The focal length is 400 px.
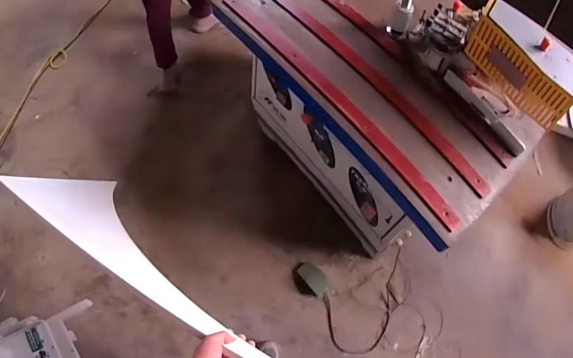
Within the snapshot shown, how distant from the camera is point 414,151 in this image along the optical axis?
3.133 feet

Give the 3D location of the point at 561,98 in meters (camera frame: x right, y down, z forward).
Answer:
(0.656, -0.166, 0.761)

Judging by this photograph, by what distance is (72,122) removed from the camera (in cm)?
183.1

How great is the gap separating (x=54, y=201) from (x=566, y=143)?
2476mm

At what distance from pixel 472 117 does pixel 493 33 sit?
0.824ft

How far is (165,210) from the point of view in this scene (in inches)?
68.72

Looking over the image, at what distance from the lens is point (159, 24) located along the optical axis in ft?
5.435

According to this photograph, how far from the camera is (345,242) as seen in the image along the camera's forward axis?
5.695ft

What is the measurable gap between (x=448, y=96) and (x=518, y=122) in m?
0.235

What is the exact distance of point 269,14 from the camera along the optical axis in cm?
112.5

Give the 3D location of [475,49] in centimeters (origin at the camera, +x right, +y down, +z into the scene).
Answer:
(49.2, -31.1, 89.9)

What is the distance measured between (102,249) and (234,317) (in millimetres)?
813

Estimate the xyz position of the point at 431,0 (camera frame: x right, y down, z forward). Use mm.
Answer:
(526, -602, 1234)

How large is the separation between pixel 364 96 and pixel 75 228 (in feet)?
2.612

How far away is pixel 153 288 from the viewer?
0.781 metres

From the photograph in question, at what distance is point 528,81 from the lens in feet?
2.638

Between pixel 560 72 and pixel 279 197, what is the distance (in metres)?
1.311

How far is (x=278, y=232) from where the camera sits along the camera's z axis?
5.739 feet
